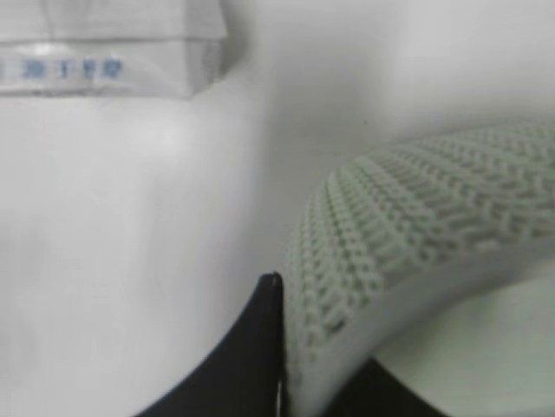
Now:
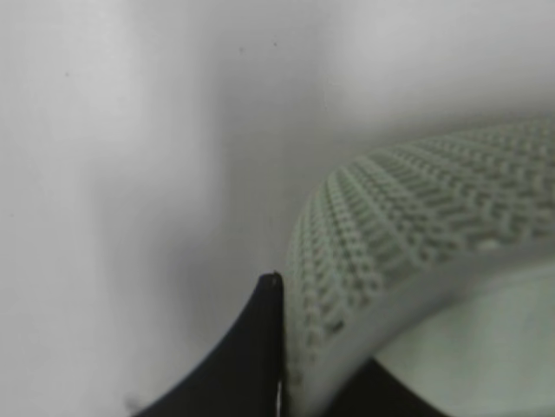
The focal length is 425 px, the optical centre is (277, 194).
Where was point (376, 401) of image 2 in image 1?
on the gripper
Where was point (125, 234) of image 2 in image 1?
[192, 340]
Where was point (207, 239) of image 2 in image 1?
hidden
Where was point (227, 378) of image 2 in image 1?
on the gripper
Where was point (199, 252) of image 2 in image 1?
hidden
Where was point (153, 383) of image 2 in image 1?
out of view
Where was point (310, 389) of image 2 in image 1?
on the gripper
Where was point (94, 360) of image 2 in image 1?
out of view
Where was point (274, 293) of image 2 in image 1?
on the gripper
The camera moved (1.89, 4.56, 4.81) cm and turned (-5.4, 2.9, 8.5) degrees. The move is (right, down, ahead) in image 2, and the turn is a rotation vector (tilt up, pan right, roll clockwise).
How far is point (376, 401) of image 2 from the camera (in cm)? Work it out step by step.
Match in image 1: it moves with the camera, so can't triangulate
Depth by eye ~ 6.4 cm
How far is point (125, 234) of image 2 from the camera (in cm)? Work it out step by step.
Match in image 1: (192, 340)
Lens distortion: small
Corrected for the turn = (192, 340) rotated by (5.4, -2.9, -8.5) degrees = (192, 310)
Shift in y = 310 - 234 = 76 px
Pixels from centre = 310 - 194 = 116 px
Depth = (focal length * move down - pixels from centre * move ahead) / shift = (425 * 4.56 - 116 * 4.81) / 76 = (1938 - 557.96) / 76 = 1380.04 / 76 = 18.2 cm
